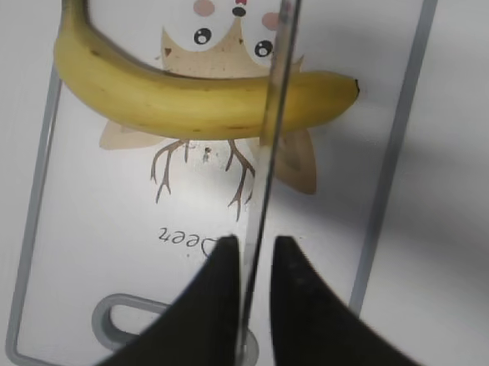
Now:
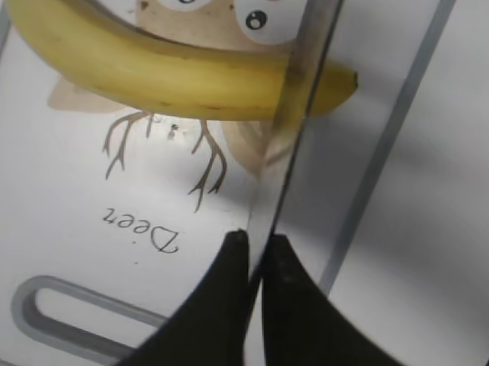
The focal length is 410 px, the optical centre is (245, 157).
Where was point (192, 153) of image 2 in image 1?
[226, 171]
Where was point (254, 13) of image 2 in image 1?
[260, 43]
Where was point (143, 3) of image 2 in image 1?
[166, 50]
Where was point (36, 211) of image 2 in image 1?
[102, 239]
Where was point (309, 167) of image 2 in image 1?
[330, 167]
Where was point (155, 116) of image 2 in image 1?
[190, 143]
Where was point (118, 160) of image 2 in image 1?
[164, 185]
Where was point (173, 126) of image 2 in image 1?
[207, 149]
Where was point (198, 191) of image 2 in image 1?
[236, 203]
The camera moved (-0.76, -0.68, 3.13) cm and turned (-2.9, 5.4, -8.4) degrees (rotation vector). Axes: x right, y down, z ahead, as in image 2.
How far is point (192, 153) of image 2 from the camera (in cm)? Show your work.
Same point in image 1: (226, 171)
Lens distortion: small
With the camera's turn undone = (226, 171) rotated by (2.9, -5.4, 8.4) degrees = (187, 145)
Disparity in y = 145 - 153 = -8 px, too small to triangulate
Depth by eye ≈ 23.8 cm
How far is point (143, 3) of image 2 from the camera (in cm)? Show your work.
Same point in image 1: (166, 50)
Lens distortion: small
With the camera's turn undone = (166, 50) rotated by (2.9, -5.4, 8.4) degrees = (142, 11)
Disparity in y = 11 - 3 = 8 px, too small to triangulate
Depth by eye ≈ 22.7 cm
